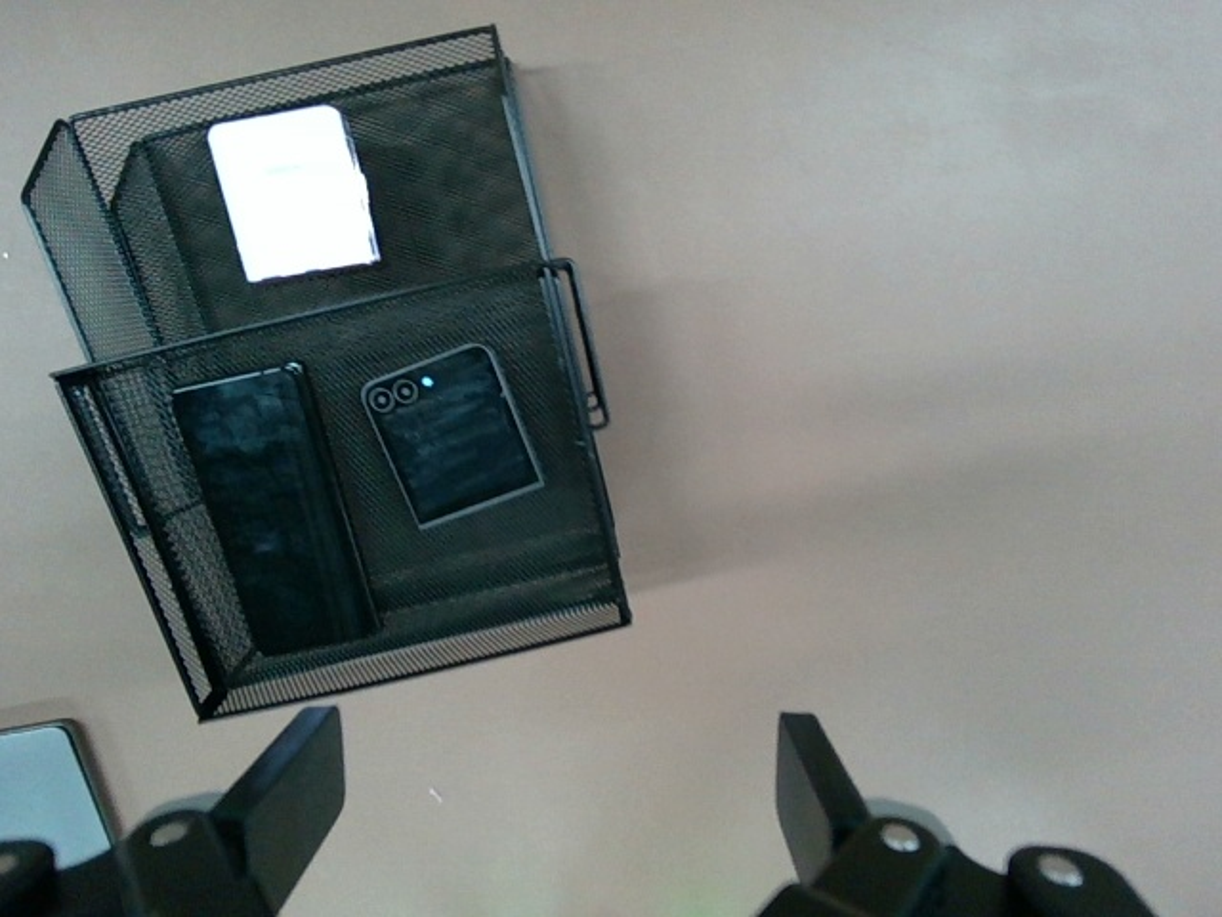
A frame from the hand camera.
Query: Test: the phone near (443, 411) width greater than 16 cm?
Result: no
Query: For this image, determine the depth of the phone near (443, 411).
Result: 48 cm
